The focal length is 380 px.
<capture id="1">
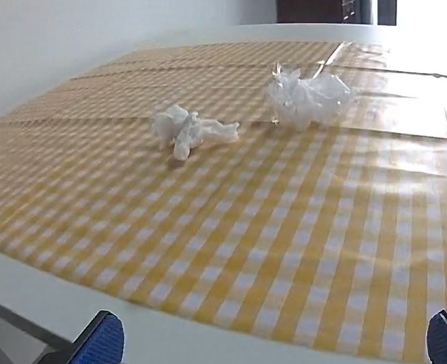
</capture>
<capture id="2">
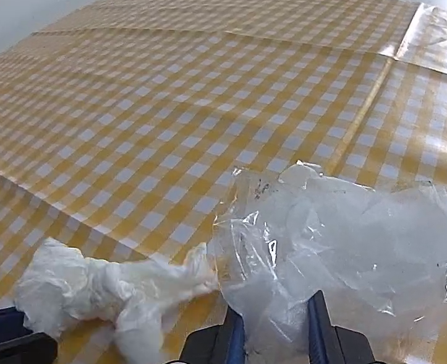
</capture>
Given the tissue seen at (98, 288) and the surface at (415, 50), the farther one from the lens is the surface at (415, 50).
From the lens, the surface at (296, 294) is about 11 centimeters away.
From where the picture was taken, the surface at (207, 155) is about 25 centimeters away.
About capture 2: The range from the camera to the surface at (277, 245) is 13 centimeters.
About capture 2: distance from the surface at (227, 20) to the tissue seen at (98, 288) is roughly 40 centimeters
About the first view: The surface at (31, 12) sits 83 centimeters from the camera.
